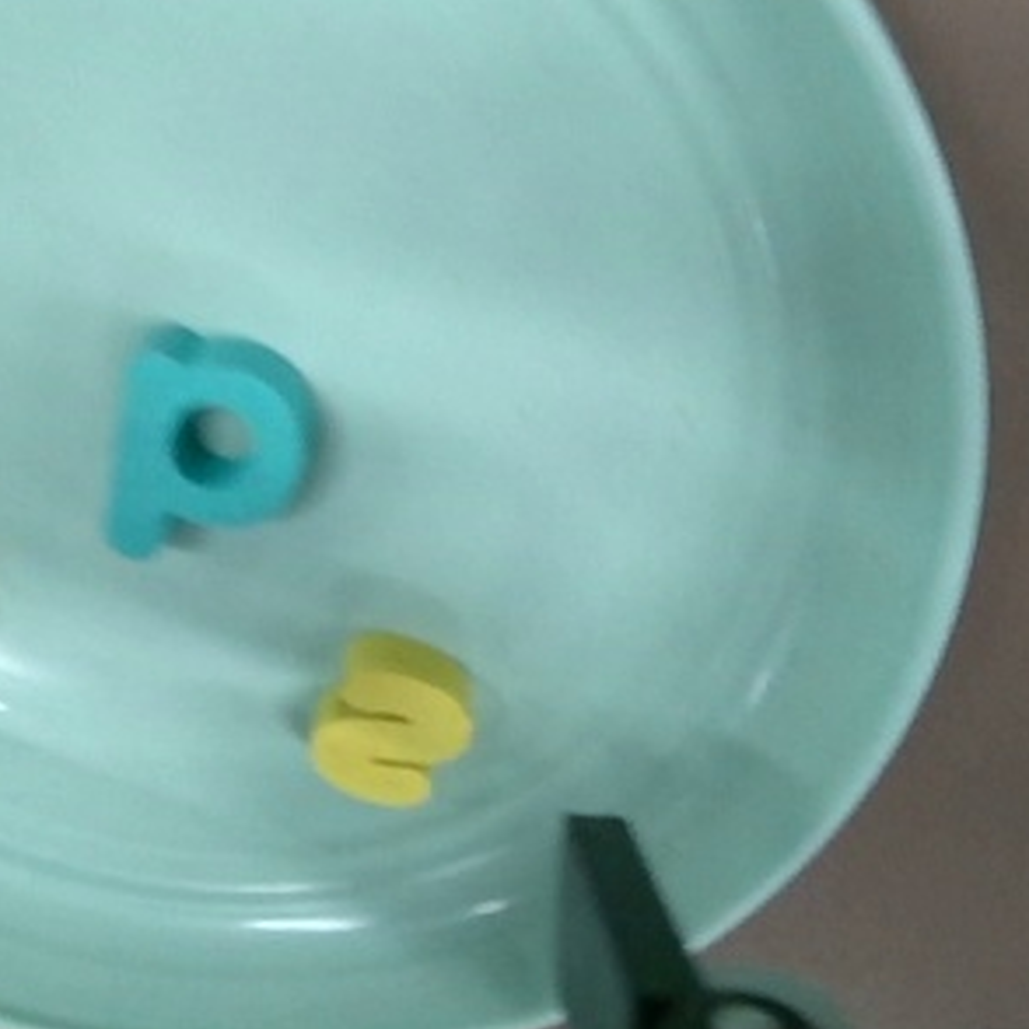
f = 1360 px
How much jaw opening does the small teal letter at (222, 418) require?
2.5 cm
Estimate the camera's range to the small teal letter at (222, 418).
17.7 cm
